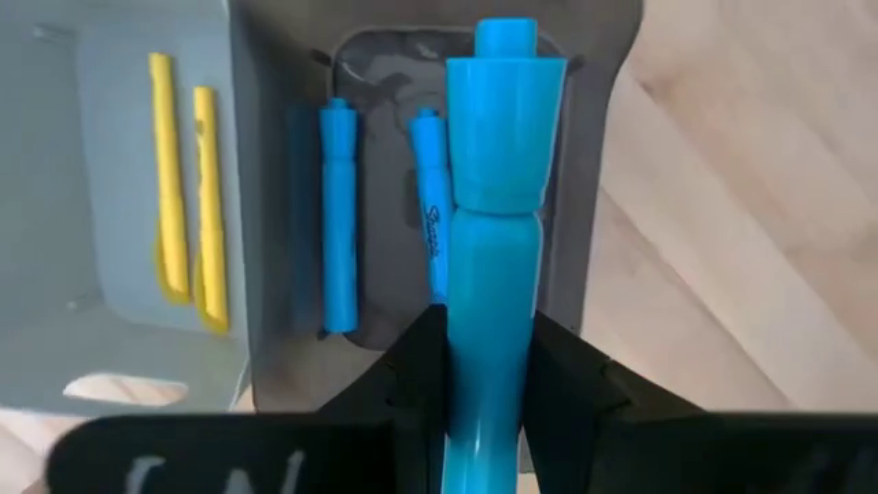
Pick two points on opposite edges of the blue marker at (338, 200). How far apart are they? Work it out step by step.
Physical size ≈ 12.2 cm
Endpoints: (338, 99), (339, 332)
Size in pixels = √((339 − 338)² + (332 − 99)²) = 233 px
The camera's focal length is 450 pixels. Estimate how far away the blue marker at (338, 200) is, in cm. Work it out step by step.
Distance from the camera = focal length × physical size ÷ size in pixels = 450 × 12.2 ÷ 233 = 23.6 cm
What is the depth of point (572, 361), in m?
0.074
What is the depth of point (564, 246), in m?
0.239
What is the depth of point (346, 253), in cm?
23.4
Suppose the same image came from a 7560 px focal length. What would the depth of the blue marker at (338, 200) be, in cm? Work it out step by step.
Distance from the camera = focal length × physical size ÷ size in pixels = 7560 × 12.2 ÷ 233 = 395.8 cm
